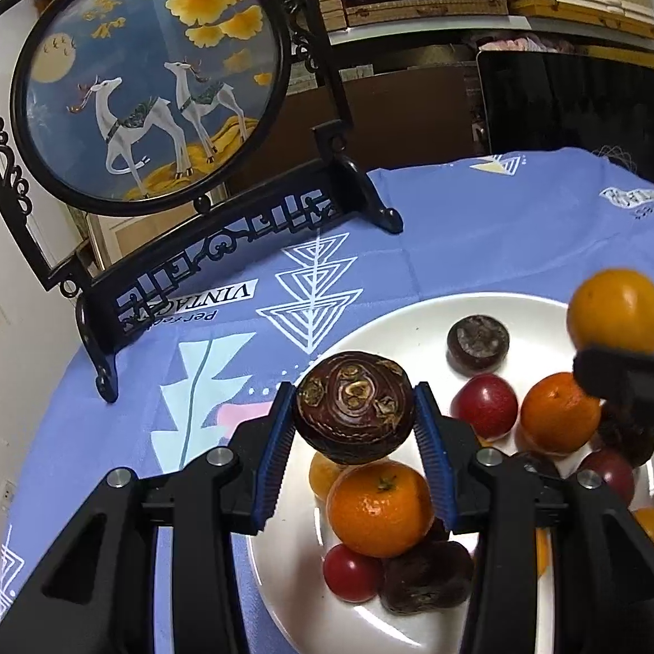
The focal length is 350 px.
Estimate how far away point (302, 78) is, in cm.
91.6
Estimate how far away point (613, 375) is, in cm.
7.6
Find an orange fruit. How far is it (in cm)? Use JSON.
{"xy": [378, 506], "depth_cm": 11.3}
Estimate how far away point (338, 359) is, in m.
0.115
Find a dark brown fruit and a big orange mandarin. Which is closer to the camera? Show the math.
Dark brown fruit: pixel (356, 399), depth ≈ 10.4 cm
Big orange mandarin: pixel (559, 417), depth ≈ 14.3 cm
Depths: 10.4 < 14.3
Answer: dark brown fruit
